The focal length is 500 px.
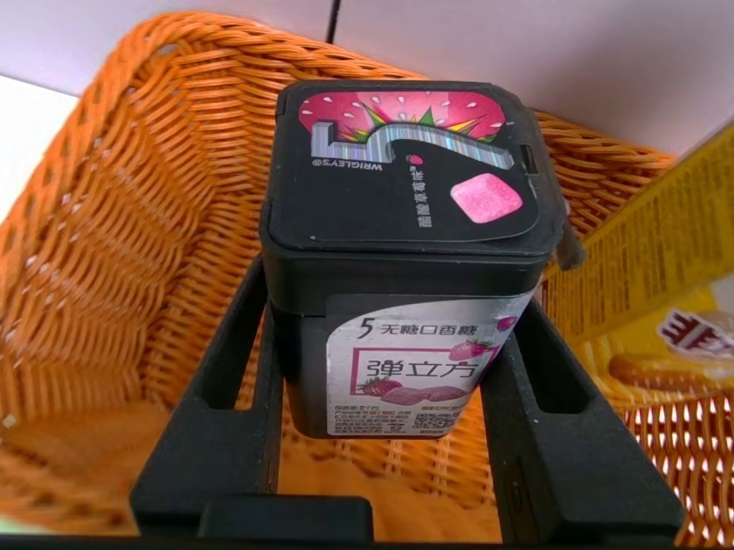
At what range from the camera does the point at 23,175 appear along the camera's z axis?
25.1 centimetres

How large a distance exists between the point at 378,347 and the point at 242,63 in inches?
6.86

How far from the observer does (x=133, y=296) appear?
208mm

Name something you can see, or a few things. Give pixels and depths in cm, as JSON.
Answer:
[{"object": "tall yellow carton", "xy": [694, 253], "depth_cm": 13.4}]

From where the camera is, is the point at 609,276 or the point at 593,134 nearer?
the point at 609,276

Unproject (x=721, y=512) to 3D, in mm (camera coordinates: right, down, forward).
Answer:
(134, 90, 196)

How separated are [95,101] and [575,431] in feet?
0.62

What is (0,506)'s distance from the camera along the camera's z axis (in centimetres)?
12.3

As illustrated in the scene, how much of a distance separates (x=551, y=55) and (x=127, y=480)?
0.22 m

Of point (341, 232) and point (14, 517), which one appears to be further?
point (14, 517)

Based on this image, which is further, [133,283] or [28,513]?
[133,283]

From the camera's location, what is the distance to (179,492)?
6.2 centimetres

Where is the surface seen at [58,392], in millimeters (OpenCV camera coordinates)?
(-106, 40, 162)

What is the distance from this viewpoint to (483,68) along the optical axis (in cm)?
21.2

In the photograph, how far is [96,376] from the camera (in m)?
0.18

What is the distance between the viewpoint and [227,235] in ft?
0.83

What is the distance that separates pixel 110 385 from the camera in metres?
0.19

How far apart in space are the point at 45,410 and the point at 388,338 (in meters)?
0.14
